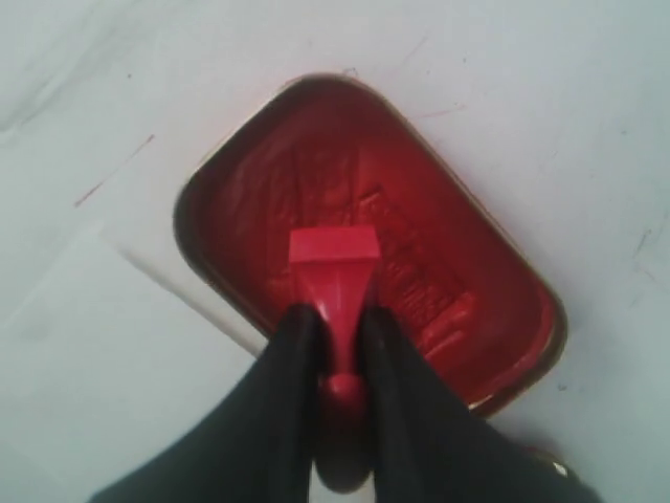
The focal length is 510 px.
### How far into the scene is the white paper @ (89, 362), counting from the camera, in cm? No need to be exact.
21

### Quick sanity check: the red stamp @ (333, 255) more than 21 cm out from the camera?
no

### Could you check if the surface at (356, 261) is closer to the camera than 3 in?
no

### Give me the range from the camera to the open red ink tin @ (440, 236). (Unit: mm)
184

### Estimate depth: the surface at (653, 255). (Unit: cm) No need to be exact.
19

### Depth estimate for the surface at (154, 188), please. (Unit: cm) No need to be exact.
19

